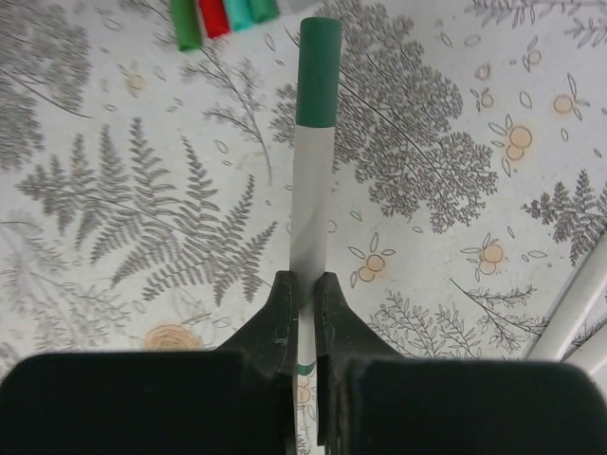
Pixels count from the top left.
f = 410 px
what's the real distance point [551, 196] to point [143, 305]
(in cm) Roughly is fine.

about 23cm

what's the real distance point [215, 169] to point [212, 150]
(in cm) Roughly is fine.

about 1cm

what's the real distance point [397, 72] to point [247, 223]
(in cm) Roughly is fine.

about 11cm

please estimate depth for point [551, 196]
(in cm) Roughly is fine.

about 20cm

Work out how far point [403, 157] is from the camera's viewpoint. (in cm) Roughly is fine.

about 21cm

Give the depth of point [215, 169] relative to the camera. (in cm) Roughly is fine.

about 23cm

